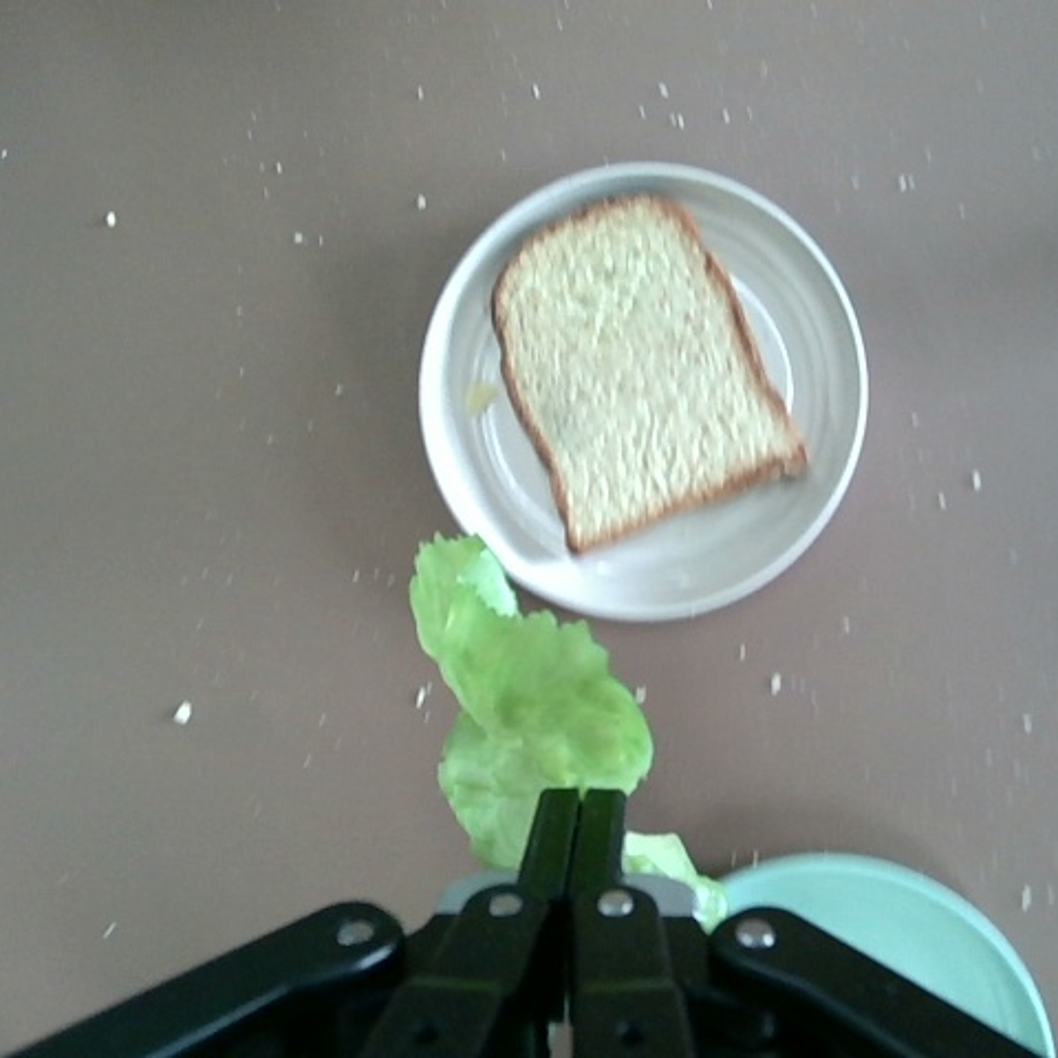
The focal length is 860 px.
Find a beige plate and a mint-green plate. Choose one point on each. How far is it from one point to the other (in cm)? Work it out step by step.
Beige plate: at (814, 331), depth ≈ 37.4 cm
Mint-green plate: at (924, 951), depth ≈ 38.8 cm
Difference across the image ≈ 28.5 cm
Depth difference = 38.8 − 37.4 = 1.4 cm
Straight-line distance = √(difference across the image² + depth difference²) = √(28.5² + 1.4²) = 28.5 cm
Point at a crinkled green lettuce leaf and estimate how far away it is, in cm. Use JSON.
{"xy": [530, 695], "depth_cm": 16.3}
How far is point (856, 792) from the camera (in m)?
0.396
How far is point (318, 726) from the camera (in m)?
0.420
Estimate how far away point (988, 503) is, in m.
0.386
